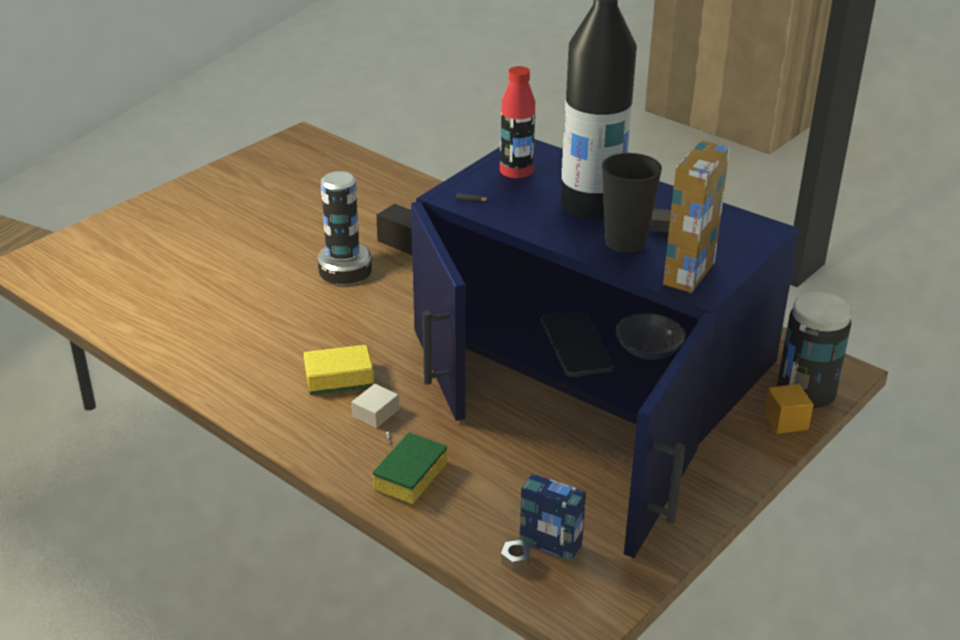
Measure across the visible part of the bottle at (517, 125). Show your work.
Actual size ≈ 16.1 cm
Edge pixels: (516, 177), (519, 66)
Apparent size = √((519 - 516)² + (177 - 66)²) = 111 px
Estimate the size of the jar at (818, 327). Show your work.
Actual size ≈ 13.5 cm
Edge pixels: (805, 391), (826, 293)
Apparent size = √((826 - 805)² + (391 - 293)²) = 100 px
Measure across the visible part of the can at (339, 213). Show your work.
Actual size ≈ 14.1 cm
Edge pixels: (337, 171), (343, 260)
Apparent size = √((343 - 337)² + (260 - 171)²) = 89 px
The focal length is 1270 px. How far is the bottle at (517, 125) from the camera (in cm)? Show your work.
Distance from the camera = focal length · actual size / apparent size = 1270 · 16.1 / 111 = 184.2 cm
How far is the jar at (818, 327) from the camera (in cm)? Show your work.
Distance from the camera = focal length · actual size / apparent size = 1270 · 13.5 / 100 = 171.4 cm
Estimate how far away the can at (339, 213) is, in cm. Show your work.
Distance from the camera = focal length · actual size / apparent size = 1270 · 14.1 / 89 = 201.2 cm
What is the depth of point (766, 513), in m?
2.706
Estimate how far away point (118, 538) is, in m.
2.630
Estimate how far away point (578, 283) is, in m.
1.969
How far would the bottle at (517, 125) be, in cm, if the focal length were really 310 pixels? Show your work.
Distance from the camera = focal length · actual size / apparent size = 310 · 16.1 / 111 = 45.0 cm
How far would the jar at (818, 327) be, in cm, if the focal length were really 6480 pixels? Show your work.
Distance from the camera = focal length · actual size / apparent size = 6480 · 13.5 / 100 = 874.8 cm
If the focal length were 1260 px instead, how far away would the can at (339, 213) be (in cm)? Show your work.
Distance from the camera = focal length · actual size / apparent size = 1260 · 14.1 / 89 = 199.6 cm
